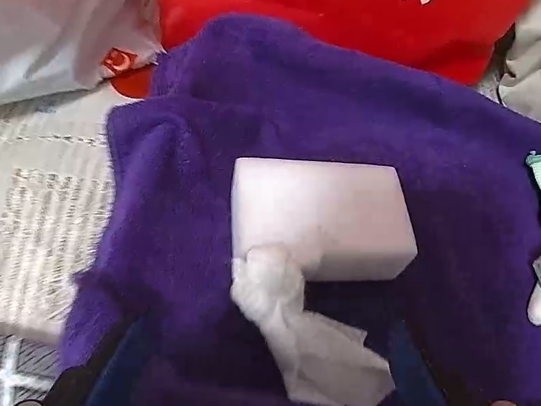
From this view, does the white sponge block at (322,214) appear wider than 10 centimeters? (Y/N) N.
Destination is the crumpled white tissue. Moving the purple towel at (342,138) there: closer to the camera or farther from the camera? Closer.
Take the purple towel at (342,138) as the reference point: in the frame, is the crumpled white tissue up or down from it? Down.
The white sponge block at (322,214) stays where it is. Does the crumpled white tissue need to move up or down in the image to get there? Up.
